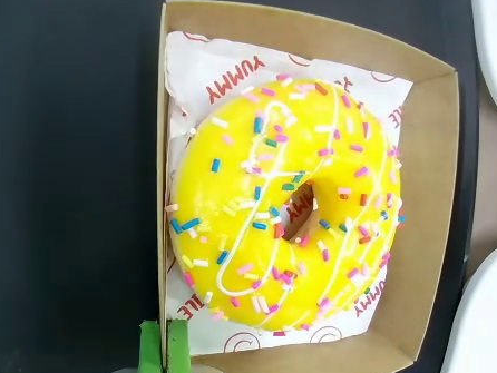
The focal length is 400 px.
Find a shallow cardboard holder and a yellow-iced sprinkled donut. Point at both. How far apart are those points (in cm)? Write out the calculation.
Shallow cardboard holder: at (313, 372), depth ≈ 16.8 cm
Yellow-iced sprinkled donut: at (288, 134), depth ≈ 11.9 cm
Gap in the image plane ≈ 9.9 cm
Depth gap = 16.8 - 11.9 = 4.9 cm
Straight-line distance = sqrt(gap in the image plane^2 + depth gap^2) = sqrt(9.9^2 + 4.9^2) = 11.0 cm
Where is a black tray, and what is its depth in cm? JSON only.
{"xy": [28, 77], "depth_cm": 14.0}
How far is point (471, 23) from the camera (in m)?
0.162
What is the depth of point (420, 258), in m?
0.167
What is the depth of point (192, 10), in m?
0.122
